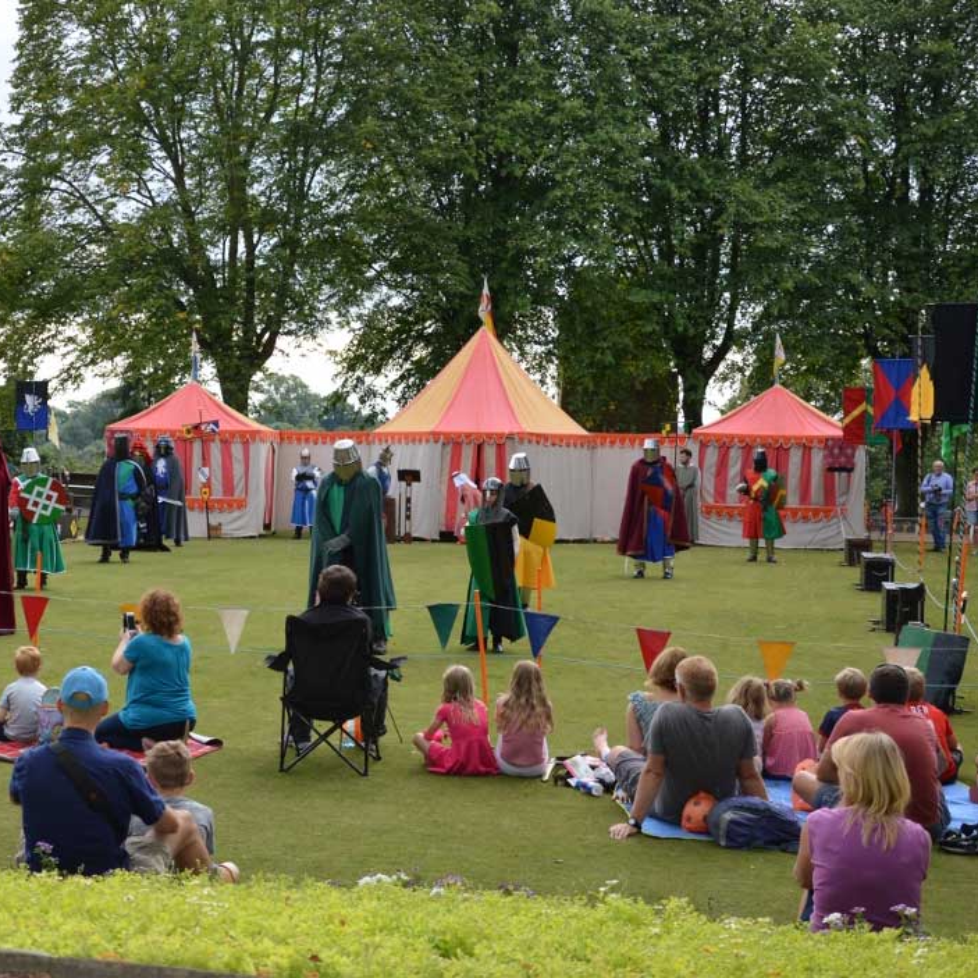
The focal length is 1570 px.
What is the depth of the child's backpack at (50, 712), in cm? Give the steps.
Edges: (50, 687), (50, 741)
Real size ≈ 31.2 cm
Size in pixels = 741 - 687 = 54 px
Distance = focal length * real size / size in pixels = 1570 * 31.2 / 54 = 907.1 cm
